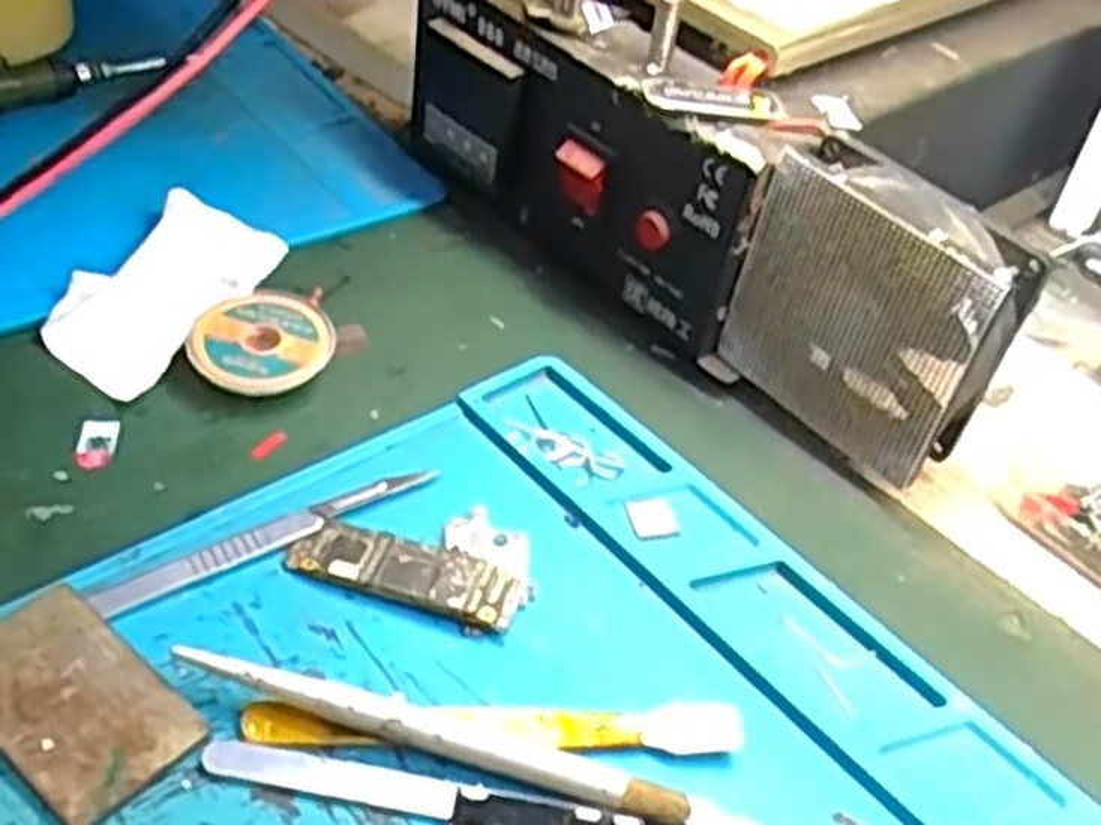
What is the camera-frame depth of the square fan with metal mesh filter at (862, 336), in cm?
35.9
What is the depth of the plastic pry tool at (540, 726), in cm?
28.5
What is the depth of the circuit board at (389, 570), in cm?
32.2
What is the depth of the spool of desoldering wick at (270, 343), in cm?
37.2
